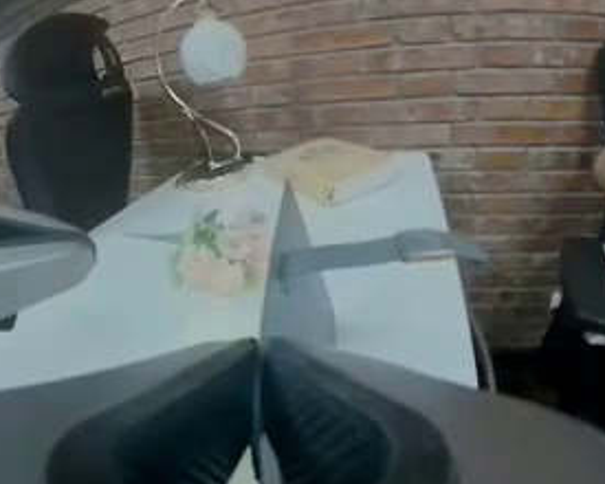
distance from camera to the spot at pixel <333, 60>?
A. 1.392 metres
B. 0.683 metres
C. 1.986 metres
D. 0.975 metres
B
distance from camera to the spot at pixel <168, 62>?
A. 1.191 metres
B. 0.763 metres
B
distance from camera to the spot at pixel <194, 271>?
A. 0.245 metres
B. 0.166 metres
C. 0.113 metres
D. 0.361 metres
D
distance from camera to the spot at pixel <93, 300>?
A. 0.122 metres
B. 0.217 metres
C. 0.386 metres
C
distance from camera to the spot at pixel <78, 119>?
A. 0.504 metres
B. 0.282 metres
A
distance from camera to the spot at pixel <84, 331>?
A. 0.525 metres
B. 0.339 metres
B
